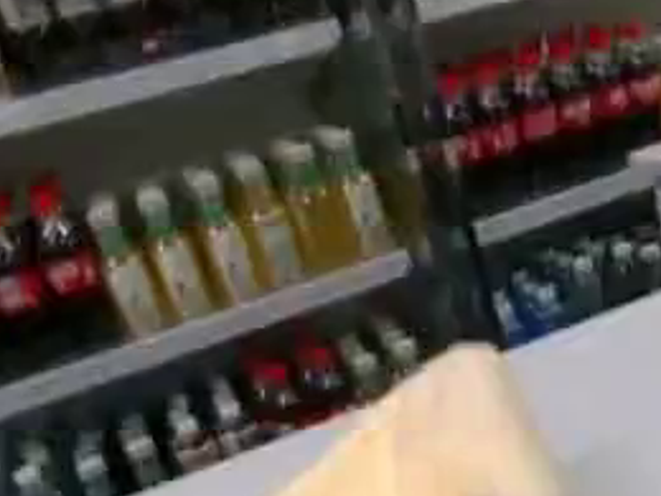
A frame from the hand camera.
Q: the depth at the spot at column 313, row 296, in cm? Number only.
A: 129.3
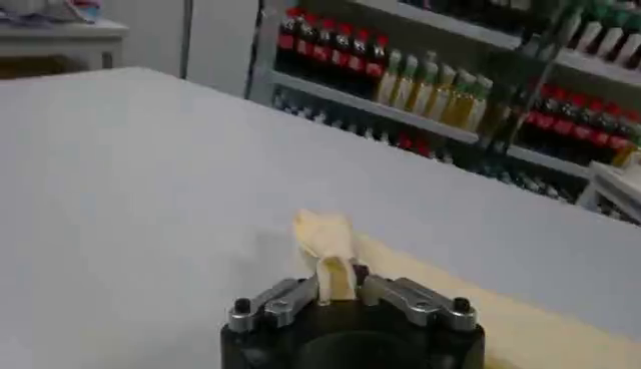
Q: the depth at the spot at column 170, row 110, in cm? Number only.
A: 47.9
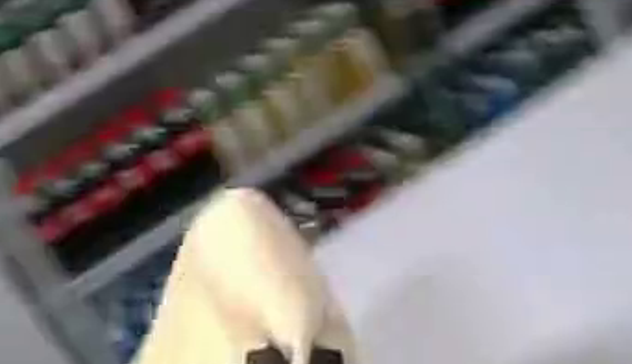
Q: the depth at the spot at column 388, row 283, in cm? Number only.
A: 48.4
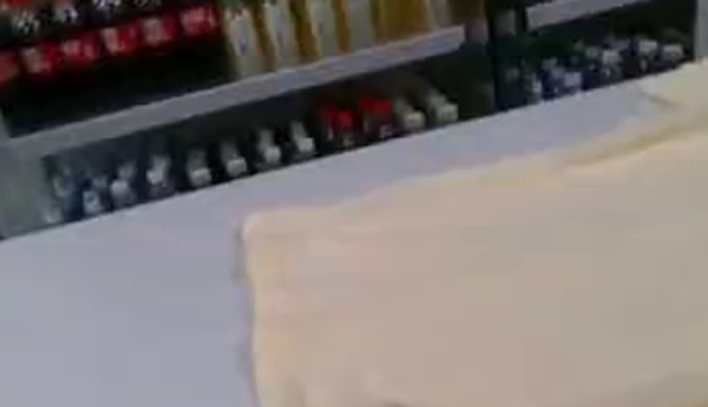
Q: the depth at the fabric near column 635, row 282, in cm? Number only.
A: 32.2
